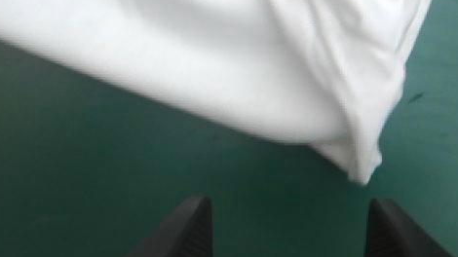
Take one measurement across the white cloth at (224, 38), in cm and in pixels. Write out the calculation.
True size ≈ 15.8 cm
Endpoints: (4, 38), (414, 38)
Size in pixels = 414 - 4 = 410 px
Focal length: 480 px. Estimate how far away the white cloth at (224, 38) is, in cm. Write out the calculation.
Depth = focal length · true size / size in pixels = 480 · 15.8 / 410 = 18.5 cm
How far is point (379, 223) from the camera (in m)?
0.106
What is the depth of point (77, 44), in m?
0.188
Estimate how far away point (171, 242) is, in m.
0.093
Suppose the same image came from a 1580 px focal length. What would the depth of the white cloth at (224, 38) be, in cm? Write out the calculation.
Depth = focal length · true size / size in pixels = 1580 · 15.8 / 410 = 60.9 cm
